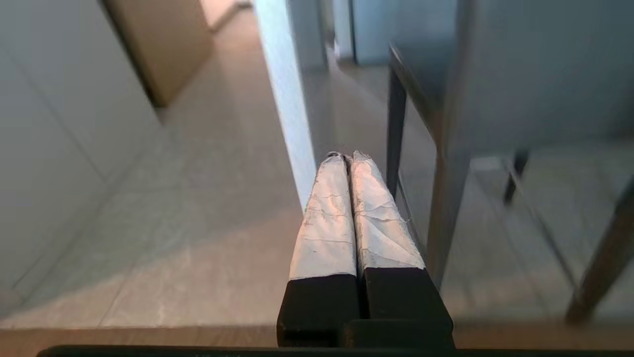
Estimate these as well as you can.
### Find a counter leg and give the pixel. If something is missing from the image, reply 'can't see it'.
(287, 98)

